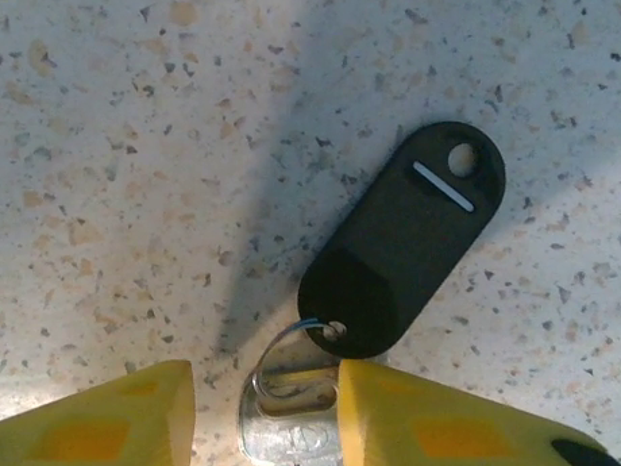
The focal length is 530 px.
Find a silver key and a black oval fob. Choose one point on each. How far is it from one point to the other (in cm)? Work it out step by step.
Silver key: at (290, 428), depth ≈ 10.1 cm
Black oval fob: at (404, 239), depth ≈ 9.6 cm
Gap across the image ≈ 4.2 cm
Depth gap = 10.1 − 9.6 = 0.5 cm
Distance = √(gap across the image² + depth gap²) = √(4.2² + 0.5²) = 4.2 cm
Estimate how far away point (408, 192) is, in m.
0.10
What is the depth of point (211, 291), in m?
0.10
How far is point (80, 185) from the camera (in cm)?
8.9
